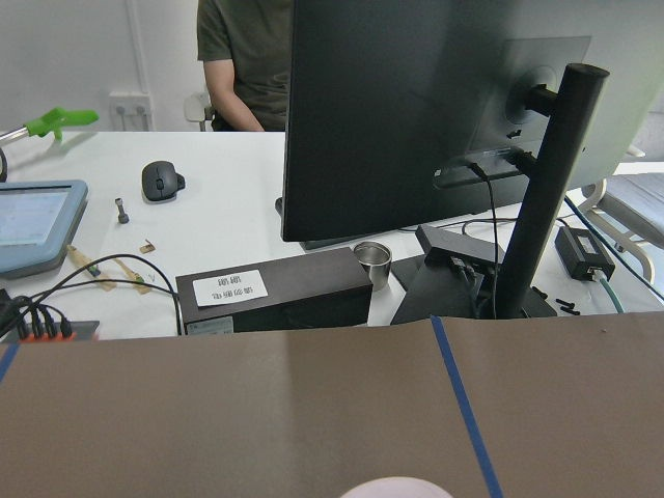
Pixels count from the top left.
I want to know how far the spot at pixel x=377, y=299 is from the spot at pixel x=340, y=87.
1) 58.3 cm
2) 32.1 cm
2)
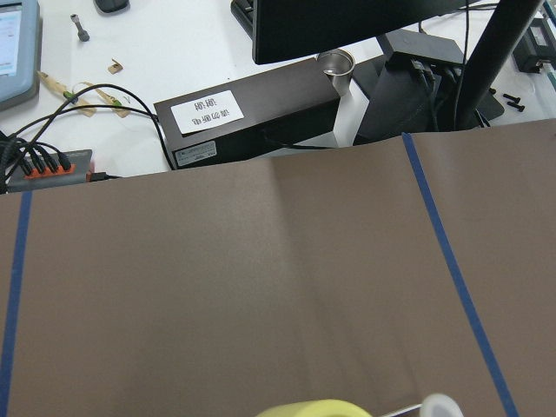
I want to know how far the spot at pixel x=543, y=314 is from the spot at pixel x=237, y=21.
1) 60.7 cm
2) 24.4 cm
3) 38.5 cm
1)
